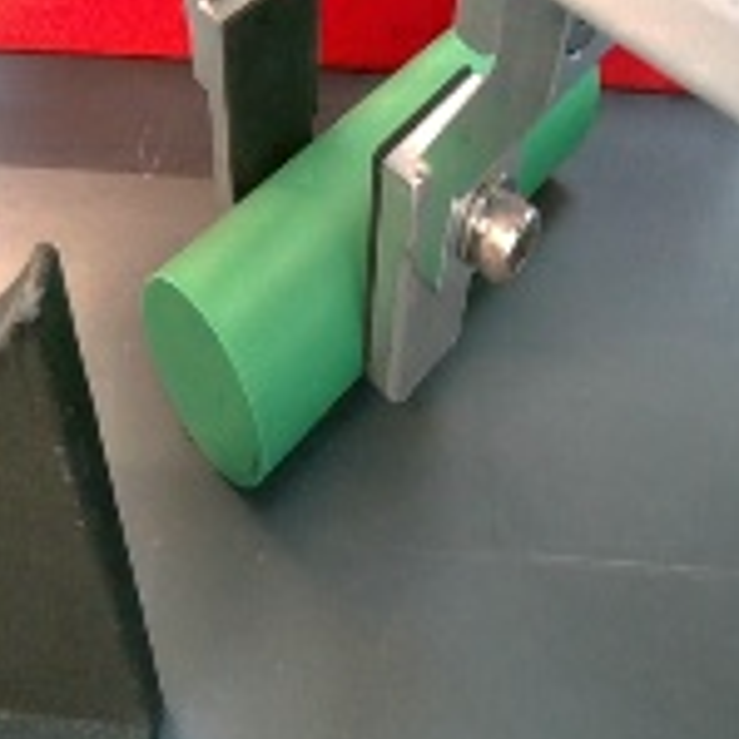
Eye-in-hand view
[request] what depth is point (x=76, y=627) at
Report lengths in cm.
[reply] Around 9.3 cm
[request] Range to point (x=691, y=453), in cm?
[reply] Around 15.4 cm
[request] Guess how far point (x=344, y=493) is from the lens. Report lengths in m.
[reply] Around 0.142 m
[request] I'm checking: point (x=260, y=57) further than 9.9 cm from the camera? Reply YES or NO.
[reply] YES
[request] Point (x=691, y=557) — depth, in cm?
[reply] Around 14.3 cm
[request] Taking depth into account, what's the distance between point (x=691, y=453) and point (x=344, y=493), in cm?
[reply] Around 6.8 cm
